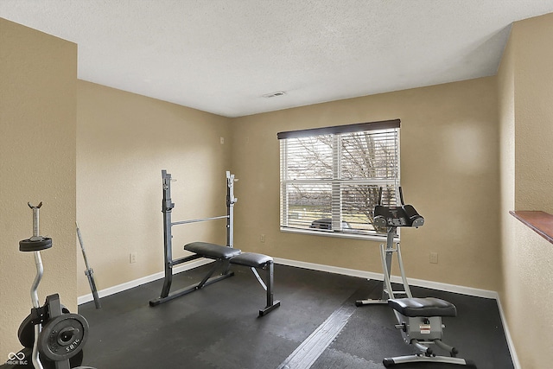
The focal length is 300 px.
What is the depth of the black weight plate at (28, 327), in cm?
159.2
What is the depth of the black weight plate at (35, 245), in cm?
149.9
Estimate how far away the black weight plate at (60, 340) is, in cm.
152.6
